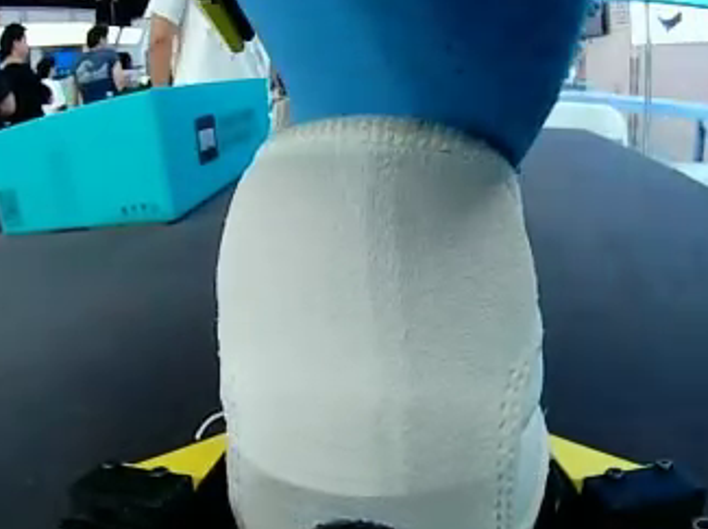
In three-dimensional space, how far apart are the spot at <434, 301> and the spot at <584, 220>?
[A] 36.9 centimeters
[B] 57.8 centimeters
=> [A] 36.9 centimeters
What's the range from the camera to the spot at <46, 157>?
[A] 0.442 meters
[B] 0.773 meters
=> [A] 0.442 meters
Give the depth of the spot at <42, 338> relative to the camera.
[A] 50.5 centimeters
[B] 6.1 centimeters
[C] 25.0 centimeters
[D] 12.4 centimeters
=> [C] 25.0 centimeters
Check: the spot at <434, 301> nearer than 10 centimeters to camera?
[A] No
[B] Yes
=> [B] Yes
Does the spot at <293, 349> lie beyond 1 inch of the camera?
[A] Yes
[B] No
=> [A] Yes
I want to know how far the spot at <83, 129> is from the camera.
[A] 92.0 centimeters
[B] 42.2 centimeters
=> [B] 42.2 centimeters
